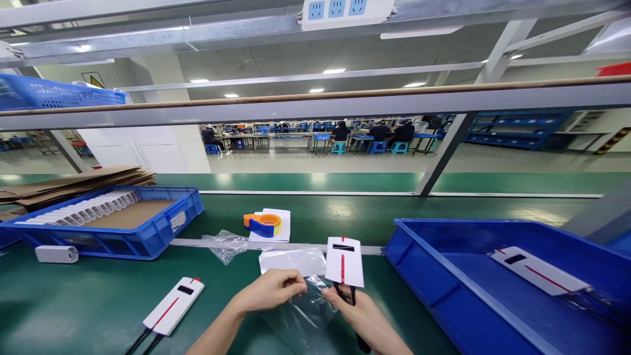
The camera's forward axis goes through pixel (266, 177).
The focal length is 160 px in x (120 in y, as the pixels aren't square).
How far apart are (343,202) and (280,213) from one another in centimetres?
47.7

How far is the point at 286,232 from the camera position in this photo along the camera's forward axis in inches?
23.61

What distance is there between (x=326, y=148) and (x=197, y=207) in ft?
16.283

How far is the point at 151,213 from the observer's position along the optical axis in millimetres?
673

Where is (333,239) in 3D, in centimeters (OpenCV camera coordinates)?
(16.5, 20.3, 38.7)

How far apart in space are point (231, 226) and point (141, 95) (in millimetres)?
1993

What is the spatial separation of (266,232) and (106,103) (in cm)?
82.1

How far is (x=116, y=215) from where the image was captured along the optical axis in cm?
65.3

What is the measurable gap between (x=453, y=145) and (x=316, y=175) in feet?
15.504

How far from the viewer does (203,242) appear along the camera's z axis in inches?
21.55

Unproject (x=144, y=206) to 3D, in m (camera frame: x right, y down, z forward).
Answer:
(-0.580, 0.177, 0.739)

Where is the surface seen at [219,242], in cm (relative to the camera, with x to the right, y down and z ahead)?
(-15.9, 29.2, 52.9)

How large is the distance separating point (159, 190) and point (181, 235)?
30.7 centimetres

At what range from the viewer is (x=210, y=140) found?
525.0 cm

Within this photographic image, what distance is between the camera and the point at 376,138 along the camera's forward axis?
4.621 metres

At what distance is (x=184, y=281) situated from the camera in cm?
41.0

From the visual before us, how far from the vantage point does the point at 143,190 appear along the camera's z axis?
78.0cm

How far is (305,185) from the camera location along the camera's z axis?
5.207m
